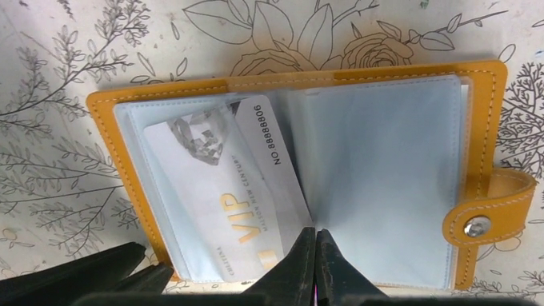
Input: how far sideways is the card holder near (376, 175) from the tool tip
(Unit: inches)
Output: About 0.9 inches right.
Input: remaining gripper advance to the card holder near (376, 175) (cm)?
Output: Roughly 1.2 centimetres ahead of the tips.
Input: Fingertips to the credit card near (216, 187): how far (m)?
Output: Estimated at 0.048 metres.
